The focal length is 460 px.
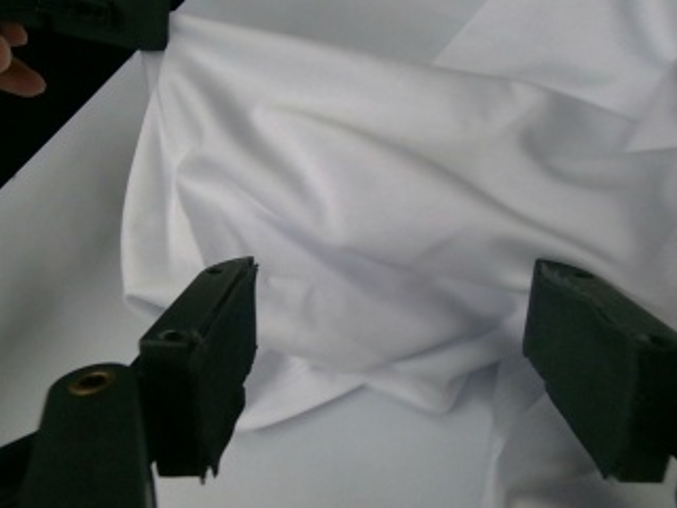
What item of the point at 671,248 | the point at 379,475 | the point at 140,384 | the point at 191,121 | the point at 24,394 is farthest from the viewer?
the point at 24,394

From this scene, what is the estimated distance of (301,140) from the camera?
144 millimetres

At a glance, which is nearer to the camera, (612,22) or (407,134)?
(407,134)

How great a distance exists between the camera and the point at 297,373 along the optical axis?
0.173 meters

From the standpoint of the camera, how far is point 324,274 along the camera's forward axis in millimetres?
151

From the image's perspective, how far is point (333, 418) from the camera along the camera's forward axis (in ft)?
0.524

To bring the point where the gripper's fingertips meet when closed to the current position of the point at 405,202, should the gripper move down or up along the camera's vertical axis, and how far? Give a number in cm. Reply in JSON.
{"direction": "up", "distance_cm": 2.0}

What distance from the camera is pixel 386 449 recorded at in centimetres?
14.7

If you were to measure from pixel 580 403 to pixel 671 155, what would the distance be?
0.087 m

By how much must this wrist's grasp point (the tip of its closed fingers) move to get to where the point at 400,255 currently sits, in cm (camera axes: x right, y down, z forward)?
(0.6, -0.6, 1.2)

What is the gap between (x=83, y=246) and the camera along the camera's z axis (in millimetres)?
274

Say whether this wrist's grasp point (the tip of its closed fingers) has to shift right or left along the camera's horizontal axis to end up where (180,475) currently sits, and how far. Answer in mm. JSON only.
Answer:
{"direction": "left", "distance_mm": 36}

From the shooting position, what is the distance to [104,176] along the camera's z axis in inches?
11.61

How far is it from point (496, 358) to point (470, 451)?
0.029 m

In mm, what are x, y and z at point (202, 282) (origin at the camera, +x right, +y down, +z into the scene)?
(-26, 6, 90)

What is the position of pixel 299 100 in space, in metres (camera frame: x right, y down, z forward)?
(-0.013, -0.051, 0.154)

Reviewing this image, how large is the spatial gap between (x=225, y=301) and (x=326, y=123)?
78mm

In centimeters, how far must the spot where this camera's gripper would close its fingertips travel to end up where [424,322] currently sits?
3.0

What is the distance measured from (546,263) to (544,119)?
4.9 centimetres

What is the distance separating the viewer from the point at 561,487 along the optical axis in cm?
9.8

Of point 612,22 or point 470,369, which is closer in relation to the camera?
point 470,369

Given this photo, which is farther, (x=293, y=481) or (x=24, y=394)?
(x=24, y=394)

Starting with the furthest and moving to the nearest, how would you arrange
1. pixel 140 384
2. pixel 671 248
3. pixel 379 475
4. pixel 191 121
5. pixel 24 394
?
pixel 24 394 > pixel 191 121 > pixel 379 475 > pixel 671 248 > pixel 140 384

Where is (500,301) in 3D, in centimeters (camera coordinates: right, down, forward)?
(4.5, 1.3, 12.7)

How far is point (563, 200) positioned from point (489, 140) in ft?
0.083

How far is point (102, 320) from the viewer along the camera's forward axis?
238 mm

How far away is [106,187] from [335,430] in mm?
220
